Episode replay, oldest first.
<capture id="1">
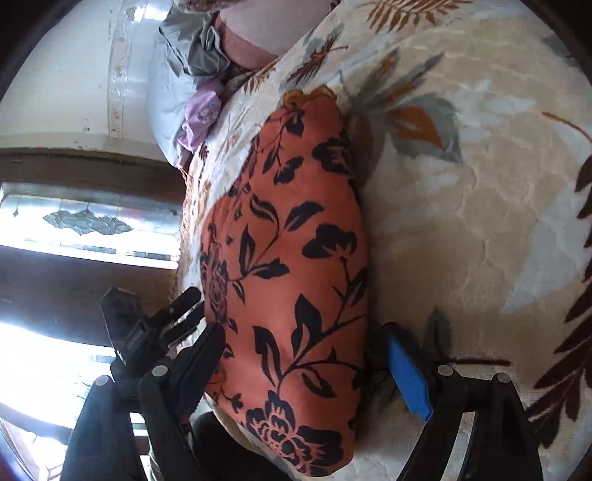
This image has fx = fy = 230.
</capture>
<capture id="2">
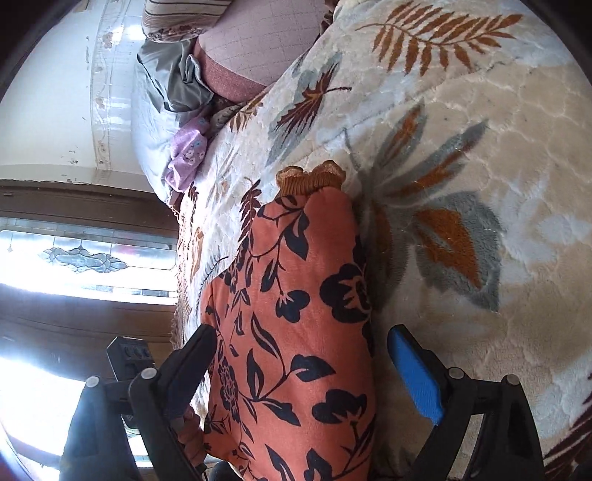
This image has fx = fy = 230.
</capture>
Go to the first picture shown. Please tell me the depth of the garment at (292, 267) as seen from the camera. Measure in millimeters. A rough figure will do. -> 129
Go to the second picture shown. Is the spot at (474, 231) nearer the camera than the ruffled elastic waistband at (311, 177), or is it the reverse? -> spot at (474, 231)
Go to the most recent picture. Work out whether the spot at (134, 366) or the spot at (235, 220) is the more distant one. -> spot at (235, 220)
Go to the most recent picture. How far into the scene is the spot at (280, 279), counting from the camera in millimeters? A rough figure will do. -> 142
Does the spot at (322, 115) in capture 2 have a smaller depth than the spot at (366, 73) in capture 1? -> no
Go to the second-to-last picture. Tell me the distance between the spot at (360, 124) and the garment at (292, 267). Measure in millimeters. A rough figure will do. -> 133
